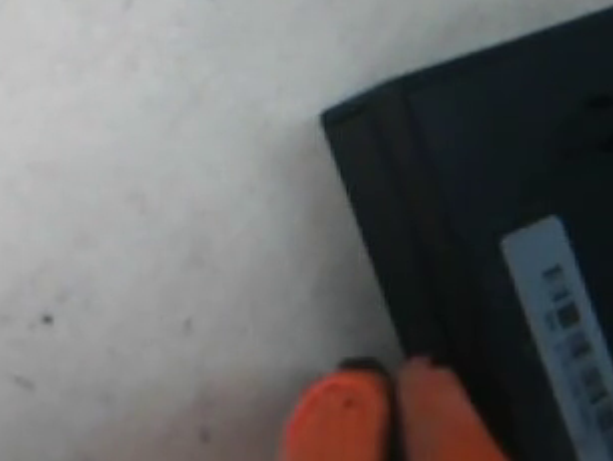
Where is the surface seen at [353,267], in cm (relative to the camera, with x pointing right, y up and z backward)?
(0.6, -0.5, -12.9)

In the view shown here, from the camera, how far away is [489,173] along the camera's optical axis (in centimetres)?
10.9

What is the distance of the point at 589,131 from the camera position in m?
0.114

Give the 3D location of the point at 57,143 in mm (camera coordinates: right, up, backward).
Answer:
(-29, 10, -117)

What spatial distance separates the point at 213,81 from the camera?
12.4cm

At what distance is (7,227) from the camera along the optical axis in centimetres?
11.4

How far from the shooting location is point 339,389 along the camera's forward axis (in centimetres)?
10.6

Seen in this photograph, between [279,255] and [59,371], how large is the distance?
0.029 metres

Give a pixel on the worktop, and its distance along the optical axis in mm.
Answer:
(51, 31), 118 mm

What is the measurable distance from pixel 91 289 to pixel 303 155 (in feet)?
0.102

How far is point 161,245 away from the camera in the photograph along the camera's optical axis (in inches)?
4.73

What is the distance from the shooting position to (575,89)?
0.114m

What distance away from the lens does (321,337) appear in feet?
0.414

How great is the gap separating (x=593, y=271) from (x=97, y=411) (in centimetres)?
5.9

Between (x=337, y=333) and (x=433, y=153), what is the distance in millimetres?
31
